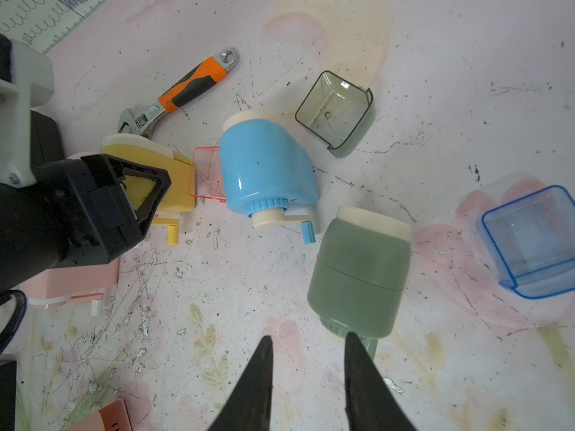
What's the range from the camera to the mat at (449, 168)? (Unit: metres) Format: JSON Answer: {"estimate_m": 0.190}
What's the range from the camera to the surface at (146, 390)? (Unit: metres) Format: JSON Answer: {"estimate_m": 0.315}
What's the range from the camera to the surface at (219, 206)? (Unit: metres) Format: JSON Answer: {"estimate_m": 0.288}
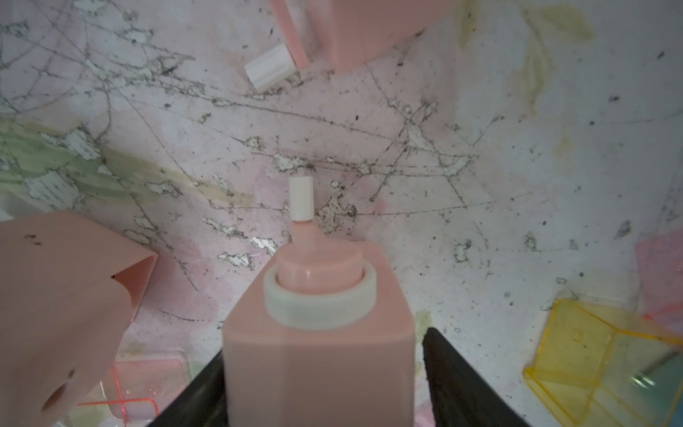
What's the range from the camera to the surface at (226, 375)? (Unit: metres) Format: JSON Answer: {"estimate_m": 0.065}
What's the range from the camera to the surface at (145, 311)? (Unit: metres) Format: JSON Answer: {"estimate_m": 0.145}
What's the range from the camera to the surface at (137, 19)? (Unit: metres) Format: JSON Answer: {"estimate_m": 0.114}
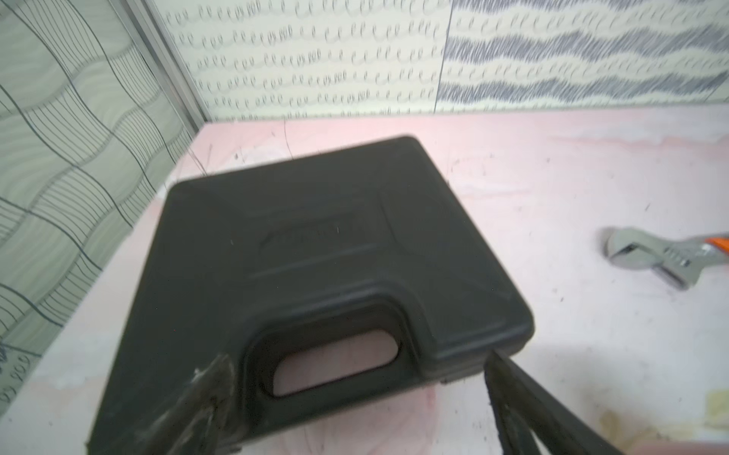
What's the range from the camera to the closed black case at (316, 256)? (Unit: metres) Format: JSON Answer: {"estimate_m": 0.165}
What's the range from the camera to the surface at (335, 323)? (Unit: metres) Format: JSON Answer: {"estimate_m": 0.157}
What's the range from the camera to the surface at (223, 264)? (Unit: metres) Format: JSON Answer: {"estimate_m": 0.166}
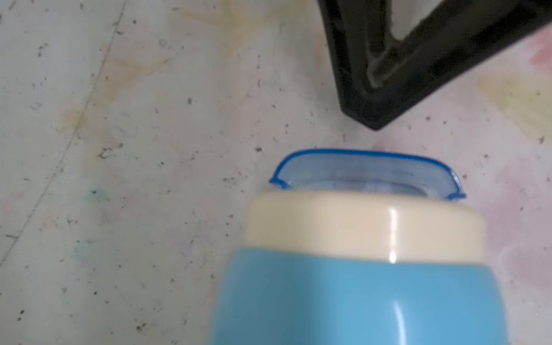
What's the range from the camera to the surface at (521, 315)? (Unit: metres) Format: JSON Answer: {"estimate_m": 0.111}
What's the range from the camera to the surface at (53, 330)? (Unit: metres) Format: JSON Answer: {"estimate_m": 0.156}
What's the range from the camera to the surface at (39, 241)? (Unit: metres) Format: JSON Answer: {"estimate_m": 0.164}
